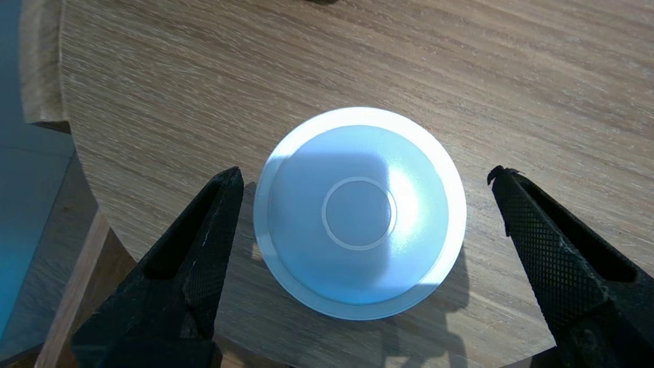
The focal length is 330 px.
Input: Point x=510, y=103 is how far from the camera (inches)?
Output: 6.7
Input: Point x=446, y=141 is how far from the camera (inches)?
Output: 6.8
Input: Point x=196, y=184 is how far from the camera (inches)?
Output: 7.0
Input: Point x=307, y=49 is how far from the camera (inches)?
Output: 7.1
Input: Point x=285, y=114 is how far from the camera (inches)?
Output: 7.0
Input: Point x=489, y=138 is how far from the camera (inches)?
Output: 6.7
